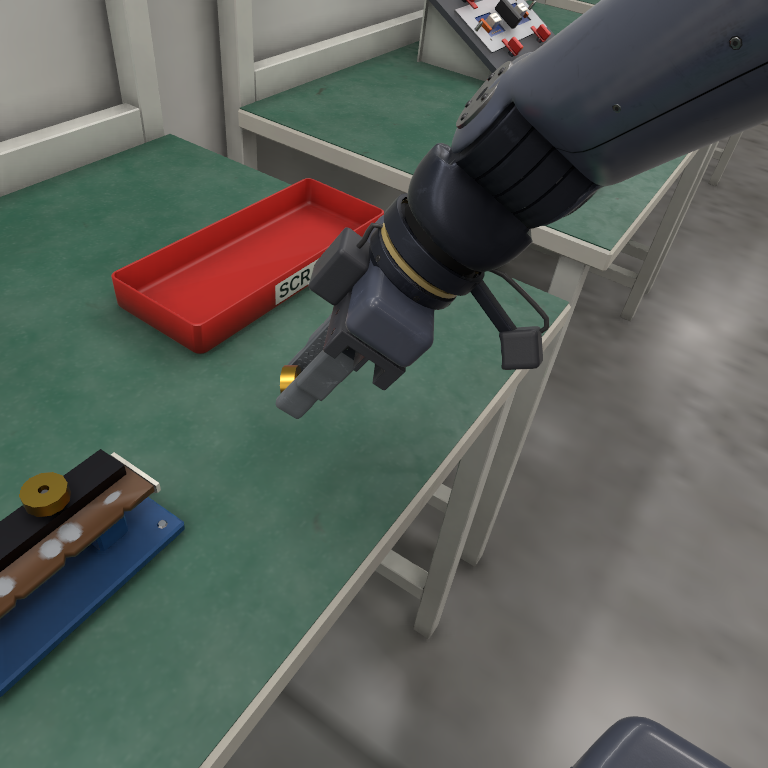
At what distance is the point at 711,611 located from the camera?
1458mm

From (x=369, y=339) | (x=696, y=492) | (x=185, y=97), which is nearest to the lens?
(x=369, y=339)

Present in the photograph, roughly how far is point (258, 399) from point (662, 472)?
1450mm

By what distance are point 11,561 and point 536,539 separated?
1.324m

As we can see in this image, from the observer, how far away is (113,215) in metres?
0.824

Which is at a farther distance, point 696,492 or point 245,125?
point 696,492

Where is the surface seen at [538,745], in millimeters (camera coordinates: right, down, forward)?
(290, 678, 1215)

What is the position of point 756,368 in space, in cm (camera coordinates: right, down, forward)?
(122.3, -5.1, 212.9)

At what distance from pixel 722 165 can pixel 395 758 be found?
119.29 inches

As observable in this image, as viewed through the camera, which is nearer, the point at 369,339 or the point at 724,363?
the point at 369,339

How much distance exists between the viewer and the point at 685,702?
4.272 ft

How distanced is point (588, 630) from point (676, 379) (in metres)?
0.977

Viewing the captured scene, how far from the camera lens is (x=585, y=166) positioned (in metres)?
0.291

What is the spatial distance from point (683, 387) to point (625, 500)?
553mm

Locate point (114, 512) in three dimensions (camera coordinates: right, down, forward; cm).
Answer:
(-18.0, 8.6, 43.2)

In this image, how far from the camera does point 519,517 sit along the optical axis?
1.594 m

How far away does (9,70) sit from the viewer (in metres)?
0.823

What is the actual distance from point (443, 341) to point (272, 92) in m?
0.725

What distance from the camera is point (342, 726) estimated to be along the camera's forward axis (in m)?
1.205

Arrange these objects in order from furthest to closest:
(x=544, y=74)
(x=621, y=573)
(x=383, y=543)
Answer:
(x=621, y=573) → (x=383, y=543) → (x=544, y=74)

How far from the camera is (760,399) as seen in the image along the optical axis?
2015 millimetres

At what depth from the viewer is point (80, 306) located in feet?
2.253

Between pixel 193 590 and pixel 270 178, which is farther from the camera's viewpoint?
pixel 270 178
